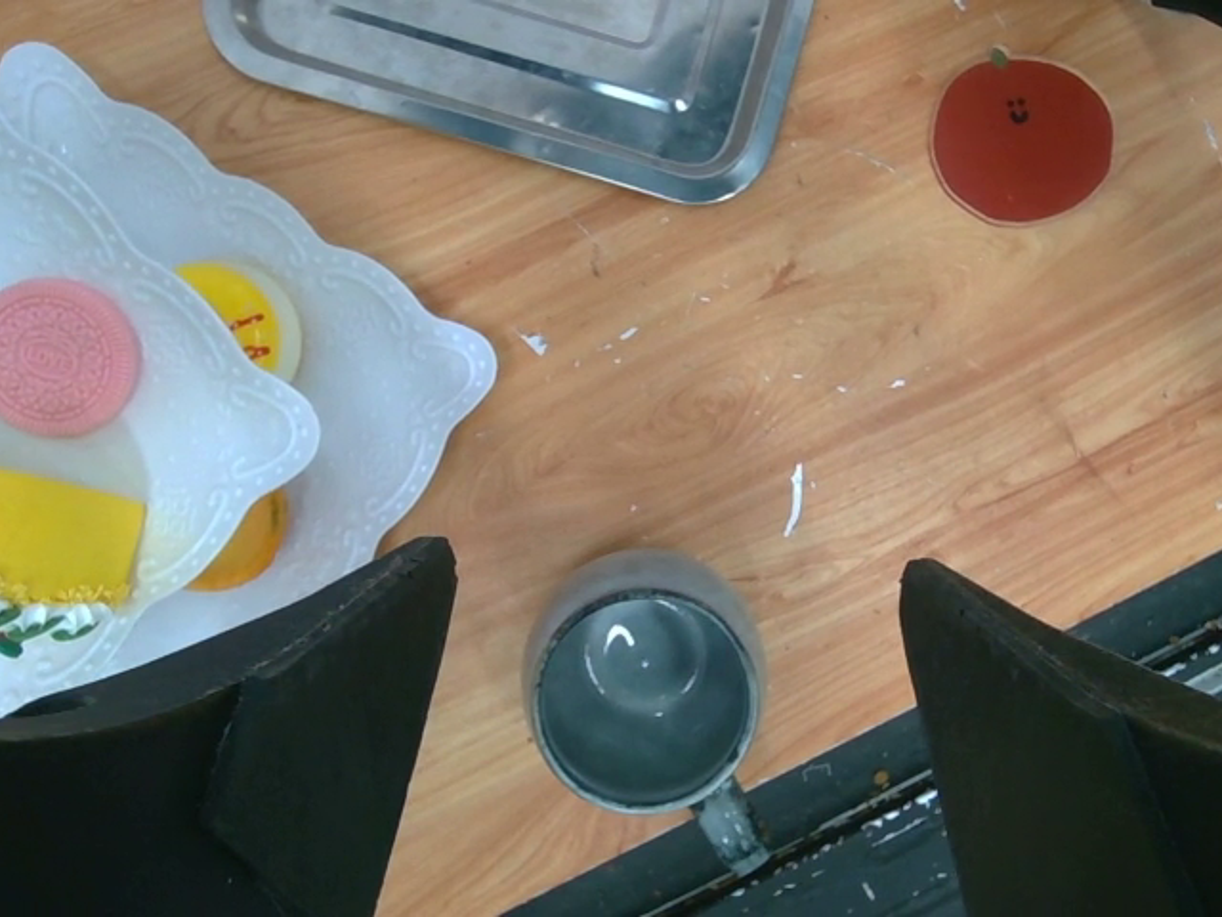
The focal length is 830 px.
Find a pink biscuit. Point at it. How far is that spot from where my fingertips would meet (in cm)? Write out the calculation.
Where the fingertips would meet: at (675, 570), depth ≈ 14.9 cm
Pink biscuit: at (54, 352), depth ≈ 22.9 cm
Forward = object depth − fingertip depth = 22.9 − 14.9 = 8.0 cm
Right of the fingertips ≈ -17.5 cm
Down from the fingertips ≈ -5.1 cm
Total distance = √(forward² + right² + down²) = √(8.0² + (-17.5)² + (-5.1)²) = 19.9 cm
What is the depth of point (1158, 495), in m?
0.38
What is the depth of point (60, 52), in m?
0.36
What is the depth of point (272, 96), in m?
0.37
